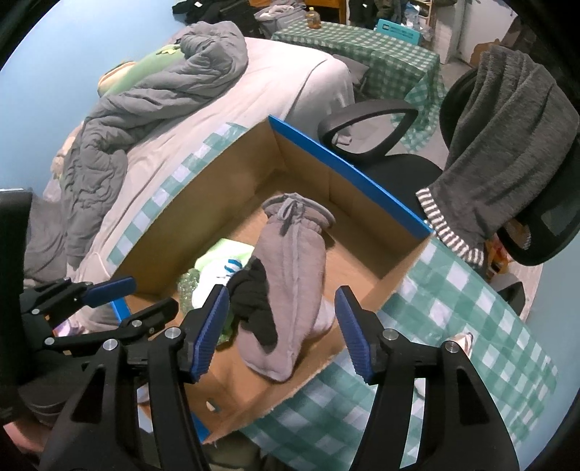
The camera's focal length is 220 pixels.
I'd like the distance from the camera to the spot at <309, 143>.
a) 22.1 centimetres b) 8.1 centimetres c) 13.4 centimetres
a

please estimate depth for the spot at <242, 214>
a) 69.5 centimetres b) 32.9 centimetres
b

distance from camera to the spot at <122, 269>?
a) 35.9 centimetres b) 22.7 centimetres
b

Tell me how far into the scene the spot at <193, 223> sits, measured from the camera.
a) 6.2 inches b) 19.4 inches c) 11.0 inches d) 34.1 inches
c

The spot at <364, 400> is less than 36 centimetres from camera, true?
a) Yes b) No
a

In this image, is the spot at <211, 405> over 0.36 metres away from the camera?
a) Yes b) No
b

